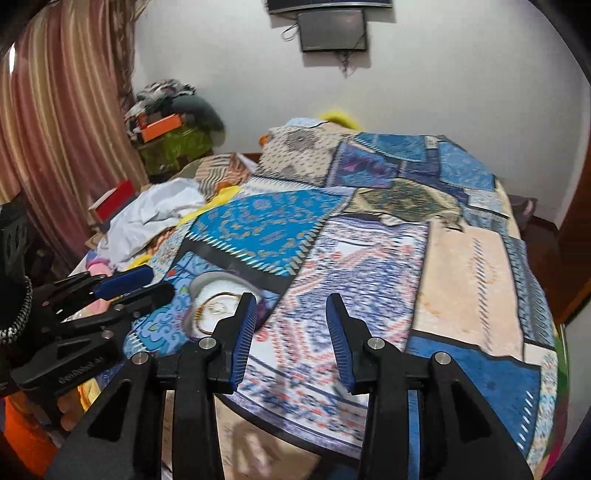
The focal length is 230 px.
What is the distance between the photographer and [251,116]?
1487 millimetres

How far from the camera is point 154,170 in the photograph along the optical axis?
1517mm

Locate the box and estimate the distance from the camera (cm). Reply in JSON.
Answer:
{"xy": [218, 291], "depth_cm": 27.9}

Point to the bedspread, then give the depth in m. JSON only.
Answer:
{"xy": [472, 273], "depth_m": 0.243}

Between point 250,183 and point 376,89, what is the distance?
3.571 ft

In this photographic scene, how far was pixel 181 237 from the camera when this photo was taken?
398 mm

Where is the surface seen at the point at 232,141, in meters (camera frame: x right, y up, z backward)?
(-0.447, 0.838, -1.686)

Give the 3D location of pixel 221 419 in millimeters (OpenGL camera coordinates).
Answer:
(-54, -145, -142)

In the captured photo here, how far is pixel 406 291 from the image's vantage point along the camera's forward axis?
0.733 ft

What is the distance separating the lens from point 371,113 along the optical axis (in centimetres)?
120.6

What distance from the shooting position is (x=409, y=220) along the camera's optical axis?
355 mm

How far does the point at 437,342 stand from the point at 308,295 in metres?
0.164

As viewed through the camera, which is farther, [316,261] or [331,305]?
[316,261]

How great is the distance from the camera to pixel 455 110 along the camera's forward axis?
940 millimetres

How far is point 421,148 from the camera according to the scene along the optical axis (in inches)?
25.44

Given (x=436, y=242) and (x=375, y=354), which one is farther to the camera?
(x=436, y=242)

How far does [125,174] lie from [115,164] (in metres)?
0.124

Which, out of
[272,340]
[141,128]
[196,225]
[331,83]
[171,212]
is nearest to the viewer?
[272,340]

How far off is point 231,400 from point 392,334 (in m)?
0.155
